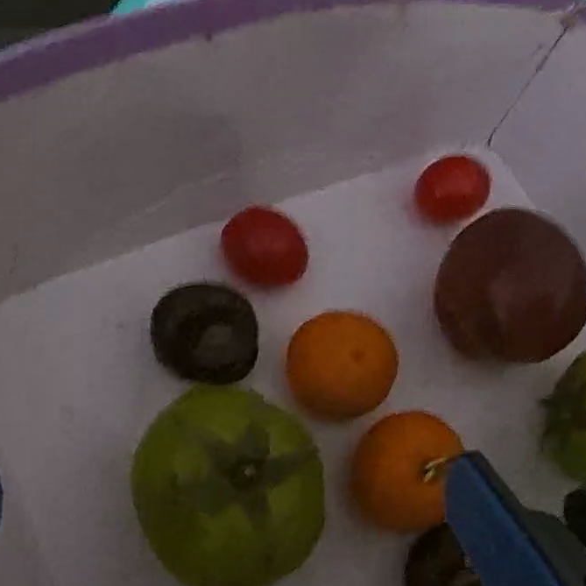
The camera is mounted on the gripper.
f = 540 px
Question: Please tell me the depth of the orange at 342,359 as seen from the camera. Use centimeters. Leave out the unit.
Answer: 19.1

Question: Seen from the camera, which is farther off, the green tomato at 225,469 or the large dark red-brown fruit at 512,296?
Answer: large dark red-brown fruit

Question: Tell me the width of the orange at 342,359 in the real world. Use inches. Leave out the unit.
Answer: 1.7

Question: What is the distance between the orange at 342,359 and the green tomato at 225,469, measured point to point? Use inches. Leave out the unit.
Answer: 2.6

